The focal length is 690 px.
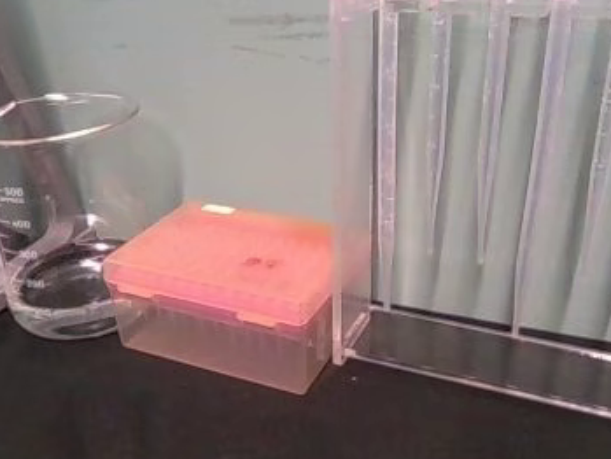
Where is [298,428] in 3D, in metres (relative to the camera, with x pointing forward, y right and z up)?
(0.315, -0.003, -0.092)

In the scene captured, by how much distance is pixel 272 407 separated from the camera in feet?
1.078

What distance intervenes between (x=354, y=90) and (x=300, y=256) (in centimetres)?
8.8

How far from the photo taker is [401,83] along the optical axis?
0.344 m

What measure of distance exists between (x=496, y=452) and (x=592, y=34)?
188mm

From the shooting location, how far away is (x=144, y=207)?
1.280 ft

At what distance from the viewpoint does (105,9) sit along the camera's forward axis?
1.333 feet

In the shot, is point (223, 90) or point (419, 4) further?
point (223, 90)

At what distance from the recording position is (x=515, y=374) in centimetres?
34.5

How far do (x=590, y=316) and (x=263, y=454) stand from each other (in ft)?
0.613

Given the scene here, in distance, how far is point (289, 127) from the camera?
39.1 centimetres

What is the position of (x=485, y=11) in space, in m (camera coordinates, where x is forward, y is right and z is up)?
(0.310, 0.080, 0.097)

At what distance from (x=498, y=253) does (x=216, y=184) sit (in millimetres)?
173

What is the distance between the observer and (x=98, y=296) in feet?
1.238

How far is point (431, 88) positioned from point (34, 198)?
20.5 cm

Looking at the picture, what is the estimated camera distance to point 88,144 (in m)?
0.344

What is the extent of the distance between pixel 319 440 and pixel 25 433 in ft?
0.451

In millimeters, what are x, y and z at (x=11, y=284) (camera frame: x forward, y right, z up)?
(378, -162, -31)

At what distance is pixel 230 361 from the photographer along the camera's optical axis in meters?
0.348

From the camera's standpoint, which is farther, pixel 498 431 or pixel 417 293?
pixel 417 293
